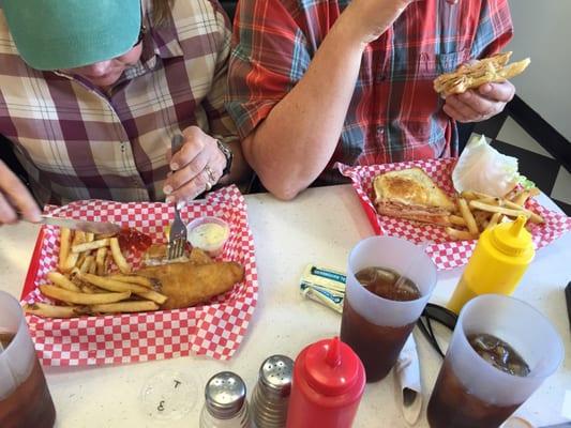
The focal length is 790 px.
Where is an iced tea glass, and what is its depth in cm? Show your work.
Location: (379, 312)
Edges: (366, 380), (397, 238)
Apparent size = sqrt((397 - 366)^2 + (380 - 238)^2) = 145 px
True size ≈ 15.0 cm
Distance = focal length * true size / apparent size = 790 * 15.0 / 145 = 81.7 cm
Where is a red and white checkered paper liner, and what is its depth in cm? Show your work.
Location: (154, 325)
Edges: (32, 336), (253, 257)
Apparent size = sqrt((253 - 32)^2 + (336 - 257)^2) = 235 px
True size ≈ 25.8 cm
Distance = focal length * true size / apparent size = 790 * 25.8 / 235 = 86.7 cm
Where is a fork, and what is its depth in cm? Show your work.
Location: (177, 223)
Edges: (177, 135), (177, 258)
Apparent size = 258 - 135 = 123 px
True size ≈ 15.4 cm
Distance = focal length * true size / apparent size = 790 * 15.4 / 123 = 98.9 cm
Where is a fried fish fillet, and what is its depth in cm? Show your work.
Location: (194, 281)
Edges: (137, 274), (243, 276)
Apparent size = sqrt((243 - 137)^2 + (276 - 274)^2) = 106 px
True size ≈ 12.3 cm
Distance = focal length * true size / apparent size = 790 * 12.3 / 106 = 91.7 cm
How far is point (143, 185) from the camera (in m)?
1.155
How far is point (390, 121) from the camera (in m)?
1.183
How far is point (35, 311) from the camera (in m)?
0.867
